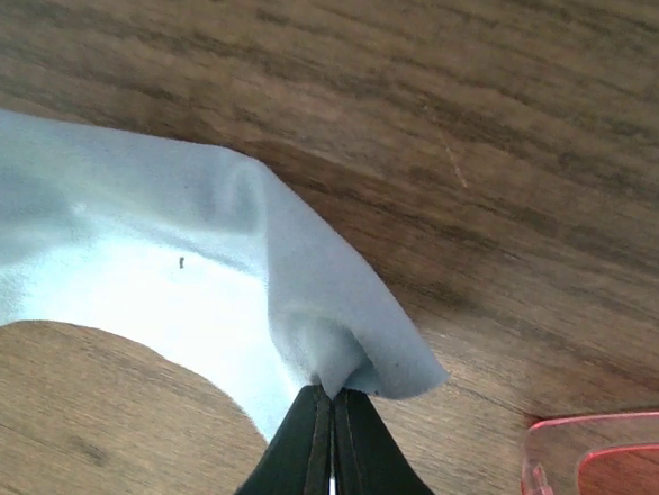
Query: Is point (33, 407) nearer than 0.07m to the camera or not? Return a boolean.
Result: False
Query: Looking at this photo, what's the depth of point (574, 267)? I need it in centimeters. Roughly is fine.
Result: 9cm.
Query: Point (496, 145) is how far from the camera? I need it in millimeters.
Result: 88mm.
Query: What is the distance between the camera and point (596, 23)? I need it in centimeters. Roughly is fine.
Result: 8cm.
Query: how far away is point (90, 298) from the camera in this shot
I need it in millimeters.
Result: 120mm.
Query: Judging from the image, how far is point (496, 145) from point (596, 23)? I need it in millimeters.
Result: 26mm.
